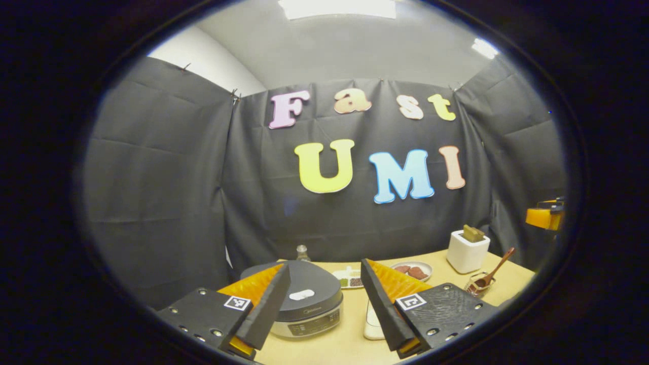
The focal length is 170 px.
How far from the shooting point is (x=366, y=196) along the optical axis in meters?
0.887

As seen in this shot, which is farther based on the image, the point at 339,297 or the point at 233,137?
the point at 233,137

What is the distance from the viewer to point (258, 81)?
246.4cm

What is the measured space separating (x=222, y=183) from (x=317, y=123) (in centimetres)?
84.4

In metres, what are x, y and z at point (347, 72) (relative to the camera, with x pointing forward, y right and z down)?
(2.222, 0.400, -2.266)

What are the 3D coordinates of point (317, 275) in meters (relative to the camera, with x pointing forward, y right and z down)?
(0.361, -0.018, 0.268)

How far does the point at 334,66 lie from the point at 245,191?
271.0 cm

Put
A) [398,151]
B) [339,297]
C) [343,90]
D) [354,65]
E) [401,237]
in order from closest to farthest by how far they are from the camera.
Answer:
[339,297] → [401,237] → [398,151] → [343,90] → [354,65]

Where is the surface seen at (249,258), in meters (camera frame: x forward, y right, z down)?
(0.974, -0.550, 0.611)

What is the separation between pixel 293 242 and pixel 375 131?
0.935 meters

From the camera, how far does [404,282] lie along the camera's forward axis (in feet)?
0.301

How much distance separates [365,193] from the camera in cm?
89.0

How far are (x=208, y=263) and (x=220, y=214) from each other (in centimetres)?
40.8

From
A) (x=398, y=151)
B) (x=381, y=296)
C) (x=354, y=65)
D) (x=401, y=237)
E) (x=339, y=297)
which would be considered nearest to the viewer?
(x=381, y=296)

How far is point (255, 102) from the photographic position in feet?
3.760

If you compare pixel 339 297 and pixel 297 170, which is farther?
pixel 297 170

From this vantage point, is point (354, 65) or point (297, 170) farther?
point (354, 65)

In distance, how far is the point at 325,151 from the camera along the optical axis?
3.180 feet

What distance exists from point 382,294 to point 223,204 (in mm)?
1206

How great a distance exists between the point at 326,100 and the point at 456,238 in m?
1.254

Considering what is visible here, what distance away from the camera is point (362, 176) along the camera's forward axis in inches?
35.73

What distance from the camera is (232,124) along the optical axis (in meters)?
1.122

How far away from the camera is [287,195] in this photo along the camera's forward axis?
37.97 inches
